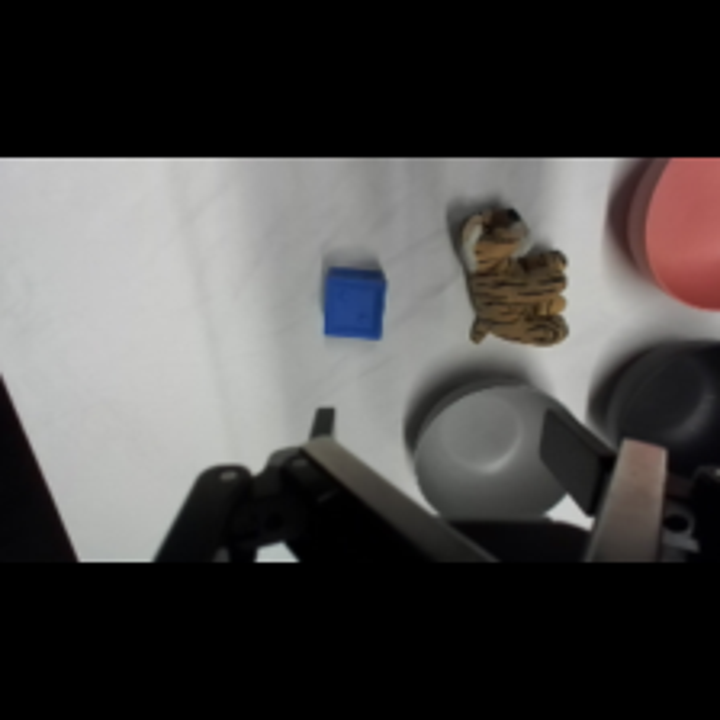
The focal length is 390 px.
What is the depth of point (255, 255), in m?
0.391
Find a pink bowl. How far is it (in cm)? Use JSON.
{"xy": [676, 207], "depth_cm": 37.3}
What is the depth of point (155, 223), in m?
0.380
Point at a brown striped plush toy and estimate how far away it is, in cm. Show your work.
Location: (515, 297)
Endpoints: (511, 209), (518, 341)
Size in the image = √((518 − 511)² + (341 − 209)²) = 132 px
Actual size ≈ 11.8 cm
Depth = focal length × actual size / size in the image = 390 × 11.8 / 132 = 34.9 cm
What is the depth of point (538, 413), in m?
0.436
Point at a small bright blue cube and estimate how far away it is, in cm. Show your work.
Location: (355, 297)
Endpoints: (355, 271), (355, 335)
Size in the image = 335 − 271 = 64 px
Actual size ≈ 6.0 cm
Depth = focal length × actual size / size in the image = 390 × 6.0 / 64 = 36.6 cm
